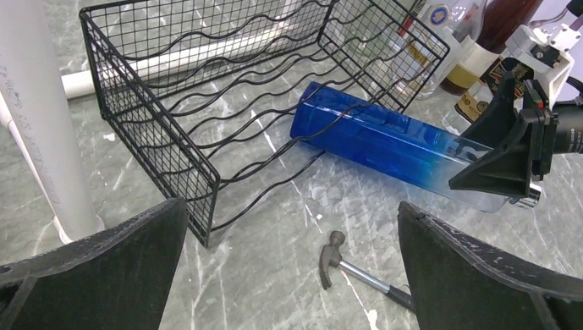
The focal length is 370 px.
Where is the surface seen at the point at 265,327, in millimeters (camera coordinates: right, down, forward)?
(-25, 160, 358)

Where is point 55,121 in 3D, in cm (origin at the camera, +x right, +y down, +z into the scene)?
(-12.2, -2.3, 19.2)

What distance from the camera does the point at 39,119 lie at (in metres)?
0.185

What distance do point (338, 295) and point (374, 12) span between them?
41.1 cm

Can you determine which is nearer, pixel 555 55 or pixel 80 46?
pixel 555 55

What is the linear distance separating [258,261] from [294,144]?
0.165 m

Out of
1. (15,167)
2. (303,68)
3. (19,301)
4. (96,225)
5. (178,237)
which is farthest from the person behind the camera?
(303,68)

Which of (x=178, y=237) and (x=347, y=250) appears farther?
(x=347, y=250)

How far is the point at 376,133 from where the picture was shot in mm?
420

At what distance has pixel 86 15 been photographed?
315 millimetres

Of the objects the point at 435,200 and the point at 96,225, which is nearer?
the point at 96,225

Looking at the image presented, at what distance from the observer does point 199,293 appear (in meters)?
0.359

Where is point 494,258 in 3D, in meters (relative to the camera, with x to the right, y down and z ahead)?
(0.049, 0.023, 0.086)

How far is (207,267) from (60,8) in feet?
1.366

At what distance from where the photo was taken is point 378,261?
0.432 m

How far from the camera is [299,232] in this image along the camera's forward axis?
42.5cm

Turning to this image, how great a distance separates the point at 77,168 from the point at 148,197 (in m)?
0.166

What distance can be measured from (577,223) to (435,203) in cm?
27.6

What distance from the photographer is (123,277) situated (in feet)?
0.326

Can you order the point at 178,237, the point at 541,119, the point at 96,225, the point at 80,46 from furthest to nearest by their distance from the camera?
1. the point at 80,46
2. the point at 541,119
3. the point at 96,225
4. the point at 178,237

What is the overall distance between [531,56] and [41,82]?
38.7 cm

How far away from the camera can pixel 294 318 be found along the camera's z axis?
1.214 ft

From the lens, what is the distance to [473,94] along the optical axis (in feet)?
1.791
